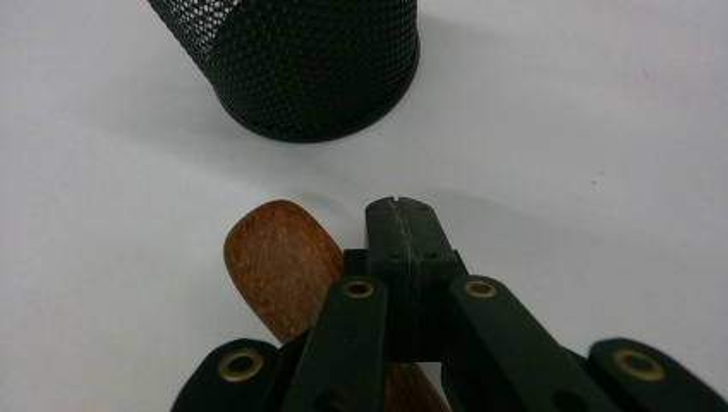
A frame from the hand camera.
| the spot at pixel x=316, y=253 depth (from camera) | 9.1 centimetres. |
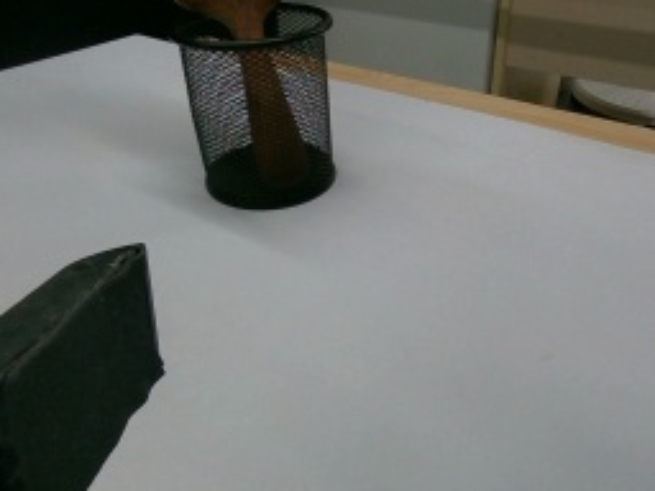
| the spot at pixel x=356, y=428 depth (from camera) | 20.4 centimetres. |
